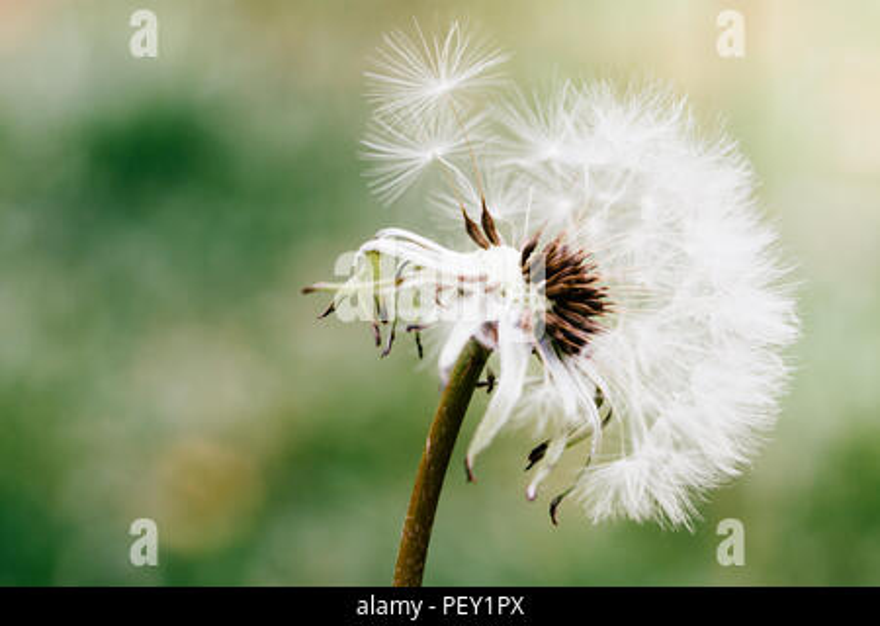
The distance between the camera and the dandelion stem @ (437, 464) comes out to 140 mm.
